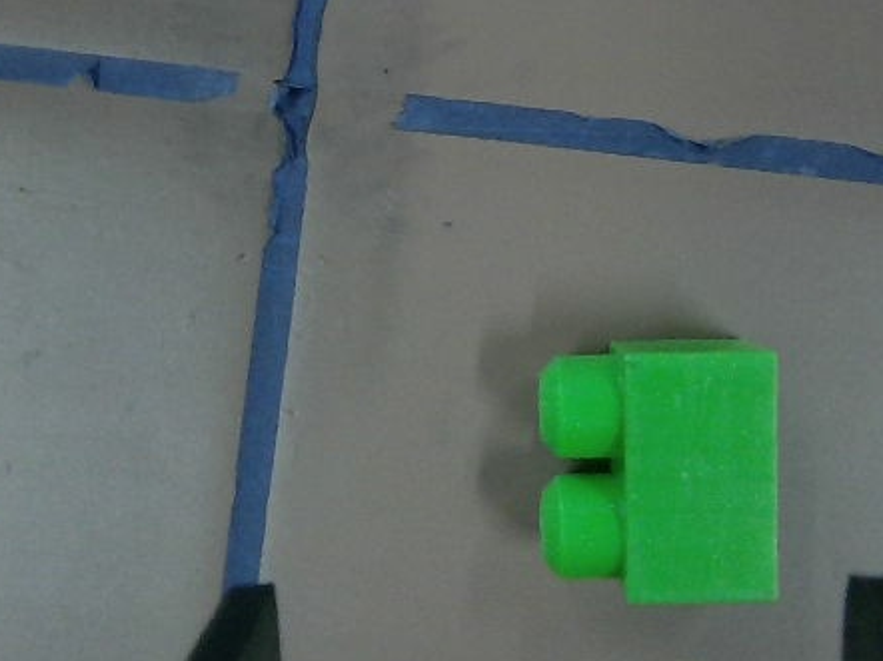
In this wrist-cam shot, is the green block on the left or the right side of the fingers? right
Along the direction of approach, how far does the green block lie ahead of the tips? 2.6in
